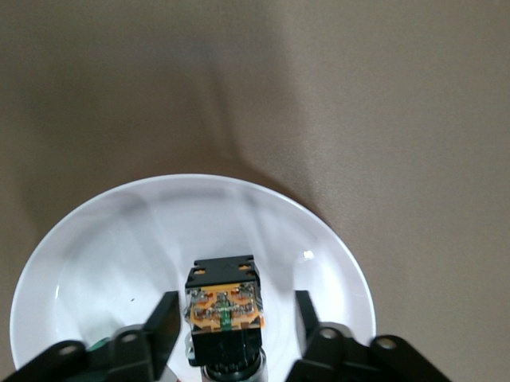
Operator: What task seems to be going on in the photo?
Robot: A gripper seems to be picking up or placing a small black and orange component at a white plate.
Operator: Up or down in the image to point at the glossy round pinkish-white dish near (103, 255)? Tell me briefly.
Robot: That's a move up.
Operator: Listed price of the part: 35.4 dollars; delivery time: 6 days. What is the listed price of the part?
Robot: The listed price of the part is 35.4 dollars.
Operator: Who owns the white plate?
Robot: Can't tell from the photo.
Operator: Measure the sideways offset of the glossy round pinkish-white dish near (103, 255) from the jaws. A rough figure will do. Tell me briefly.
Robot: 67 mm left.
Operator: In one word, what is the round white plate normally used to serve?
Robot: Food
